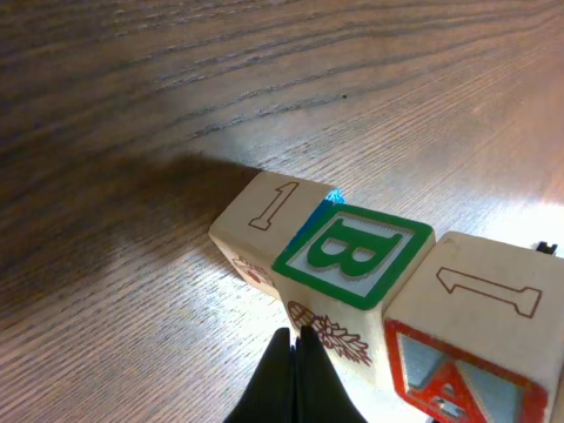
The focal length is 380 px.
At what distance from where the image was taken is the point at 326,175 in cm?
15.0

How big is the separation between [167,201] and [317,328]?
0.171ft

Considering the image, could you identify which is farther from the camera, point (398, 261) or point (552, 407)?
point (398, 261)

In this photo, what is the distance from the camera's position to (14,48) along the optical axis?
74 mm

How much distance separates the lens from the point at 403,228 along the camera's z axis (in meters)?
0.090

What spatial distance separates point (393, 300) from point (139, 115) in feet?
0.239

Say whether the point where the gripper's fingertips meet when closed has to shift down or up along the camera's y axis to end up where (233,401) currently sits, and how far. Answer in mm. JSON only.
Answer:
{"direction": "down", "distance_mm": 36}

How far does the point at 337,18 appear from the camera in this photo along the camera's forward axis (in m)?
0.136

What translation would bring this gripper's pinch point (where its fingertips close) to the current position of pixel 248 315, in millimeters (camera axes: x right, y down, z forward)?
(-15, 3, 41)

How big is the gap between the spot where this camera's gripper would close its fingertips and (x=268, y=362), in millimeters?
22

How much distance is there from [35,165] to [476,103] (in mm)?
252

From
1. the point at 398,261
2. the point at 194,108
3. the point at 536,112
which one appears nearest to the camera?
the point at 398,261

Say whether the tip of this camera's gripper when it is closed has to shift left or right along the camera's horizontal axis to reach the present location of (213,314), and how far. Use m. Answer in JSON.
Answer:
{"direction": "left", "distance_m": 0.025}

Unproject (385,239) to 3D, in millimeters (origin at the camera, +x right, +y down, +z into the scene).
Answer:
(25, 7, 89)

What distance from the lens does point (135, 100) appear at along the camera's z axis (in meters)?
0.093

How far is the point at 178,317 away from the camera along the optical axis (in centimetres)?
11.5

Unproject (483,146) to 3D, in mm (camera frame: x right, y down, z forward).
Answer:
(148, -48, 273)

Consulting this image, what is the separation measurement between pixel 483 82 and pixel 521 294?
8.71 inches

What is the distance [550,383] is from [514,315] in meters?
0.013

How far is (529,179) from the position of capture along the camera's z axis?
1.301 feet

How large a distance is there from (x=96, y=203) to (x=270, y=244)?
43mm

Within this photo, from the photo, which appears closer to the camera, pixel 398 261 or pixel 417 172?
pixel 398 261

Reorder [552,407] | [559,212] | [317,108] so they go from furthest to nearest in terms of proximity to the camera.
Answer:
[559,212] > [317,108] > [552,407]

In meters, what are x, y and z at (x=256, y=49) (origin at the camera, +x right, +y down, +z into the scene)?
(-0.007, -0.048, 0.114)

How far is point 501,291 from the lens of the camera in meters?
0.073

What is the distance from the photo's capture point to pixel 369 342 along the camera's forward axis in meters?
0.085

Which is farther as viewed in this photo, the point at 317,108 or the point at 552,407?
the point at 317,108
